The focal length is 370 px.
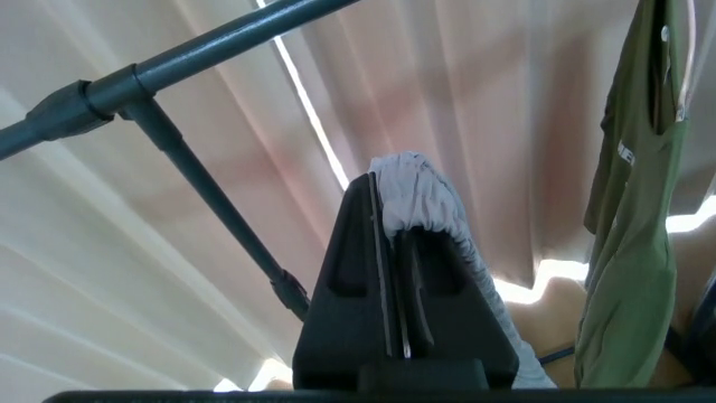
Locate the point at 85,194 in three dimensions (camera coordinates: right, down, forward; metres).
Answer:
(-0.440, -0.011, 0.587)

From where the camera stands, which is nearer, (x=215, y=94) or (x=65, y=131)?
(x=65, y=131)

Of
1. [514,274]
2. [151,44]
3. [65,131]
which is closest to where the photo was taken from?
[65,131]

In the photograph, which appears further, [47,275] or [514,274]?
[514,274]

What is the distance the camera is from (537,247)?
3.093ft

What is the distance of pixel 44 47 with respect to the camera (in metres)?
0.435

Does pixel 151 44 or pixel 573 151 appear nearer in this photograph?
pixel 151 44

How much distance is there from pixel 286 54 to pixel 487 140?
386mm

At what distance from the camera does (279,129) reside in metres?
0.556

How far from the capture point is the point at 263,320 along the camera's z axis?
0.909 m

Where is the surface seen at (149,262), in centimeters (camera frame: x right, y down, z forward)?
(-40.6, 12.0, 71.1)

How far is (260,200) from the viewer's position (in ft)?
2.128

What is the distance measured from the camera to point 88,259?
681mm

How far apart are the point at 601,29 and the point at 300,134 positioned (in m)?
0.498

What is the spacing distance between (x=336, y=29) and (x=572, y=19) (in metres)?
0.361

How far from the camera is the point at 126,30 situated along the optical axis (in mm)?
441

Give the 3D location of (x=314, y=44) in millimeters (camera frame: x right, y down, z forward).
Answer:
(-55, -210, 485)

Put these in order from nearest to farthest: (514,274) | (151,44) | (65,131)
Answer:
(65,131), (151,44), (514,274)

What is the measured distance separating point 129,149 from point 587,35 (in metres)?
0.730

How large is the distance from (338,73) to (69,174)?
0.443 meters

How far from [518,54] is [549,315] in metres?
0.773

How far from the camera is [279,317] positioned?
91.5cm

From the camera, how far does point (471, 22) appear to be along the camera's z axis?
0.510 meters
